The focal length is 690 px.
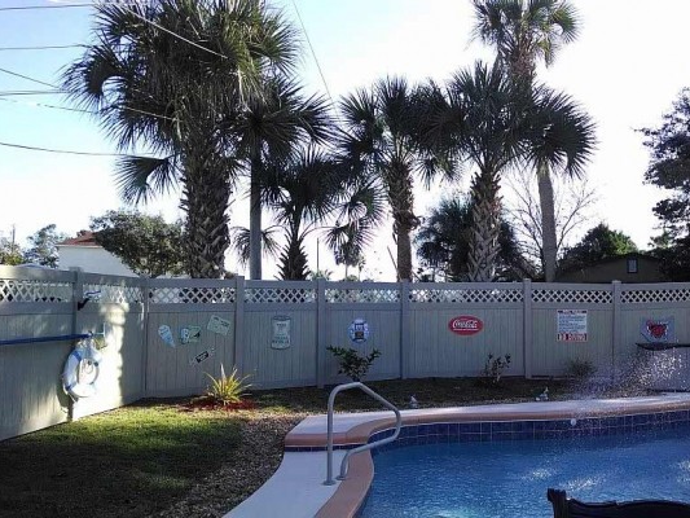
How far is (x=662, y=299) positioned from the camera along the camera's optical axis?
13864mm

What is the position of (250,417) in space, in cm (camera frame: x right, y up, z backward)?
(-129, -217, -946)

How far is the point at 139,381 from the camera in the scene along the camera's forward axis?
10.6 meters

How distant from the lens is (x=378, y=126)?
14494 mm

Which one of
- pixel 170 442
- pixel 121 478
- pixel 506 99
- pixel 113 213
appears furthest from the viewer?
pixel 113 213

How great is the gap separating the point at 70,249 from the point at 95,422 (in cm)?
3902

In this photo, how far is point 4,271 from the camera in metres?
7.22

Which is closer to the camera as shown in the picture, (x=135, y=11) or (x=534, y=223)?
(x=135, y=11)

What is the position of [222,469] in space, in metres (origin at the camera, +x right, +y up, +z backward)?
(-1.19, -2.04, -6.73)

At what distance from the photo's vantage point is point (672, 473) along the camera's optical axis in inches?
297

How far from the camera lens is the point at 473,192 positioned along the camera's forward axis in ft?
47.8

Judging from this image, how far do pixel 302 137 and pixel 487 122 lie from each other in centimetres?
350

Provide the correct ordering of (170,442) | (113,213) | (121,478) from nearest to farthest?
(121,478) < (170,442) < (113,213)

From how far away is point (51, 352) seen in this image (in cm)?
814

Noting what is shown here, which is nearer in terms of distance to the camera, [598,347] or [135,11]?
[135,11]

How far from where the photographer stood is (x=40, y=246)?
52.4m

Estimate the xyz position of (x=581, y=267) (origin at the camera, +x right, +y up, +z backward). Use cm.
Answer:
(1000, -36, -2888)

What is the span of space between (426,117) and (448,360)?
4.76 metres

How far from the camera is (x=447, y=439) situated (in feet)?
30.1

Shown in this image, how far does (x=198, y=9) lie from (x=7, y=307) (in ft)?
18.2

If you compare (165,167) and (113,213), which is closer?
(165,167)

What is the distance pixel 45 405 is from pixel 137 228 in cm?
3059

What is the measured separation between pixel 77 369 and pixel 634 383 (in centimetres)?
972
